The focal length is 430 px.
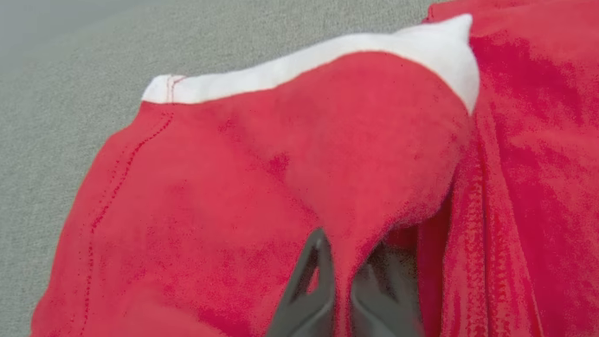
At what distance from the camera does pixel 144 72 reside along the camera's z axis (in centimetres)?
31.1

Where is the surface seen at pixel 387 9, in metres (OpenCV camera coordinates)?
(0.053, -0.094, 0.259)

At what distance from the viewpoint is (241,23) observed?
11.96 inches

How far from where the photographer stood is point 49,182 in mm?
282

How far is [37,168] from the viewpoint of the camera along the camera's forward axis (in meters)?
0.296

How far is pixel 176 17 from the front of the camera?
1.119ft

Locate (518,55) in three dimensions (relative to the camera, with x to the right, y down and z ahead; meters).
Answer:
(0.085, -0.043, 0.163)

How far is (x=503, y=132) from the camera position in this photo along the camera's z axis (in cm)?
15.2

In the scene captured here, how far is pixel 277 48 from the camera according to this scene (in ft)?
0.899

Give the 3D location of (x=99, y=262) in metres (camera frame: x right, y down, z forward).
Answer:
(-0.081, 0.039, 0.176)

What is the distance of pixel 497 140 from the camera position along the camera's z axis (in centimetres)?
14.9

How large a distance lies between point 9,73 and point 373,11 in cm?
32.6

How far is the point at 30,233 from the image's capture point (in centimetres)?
26.5
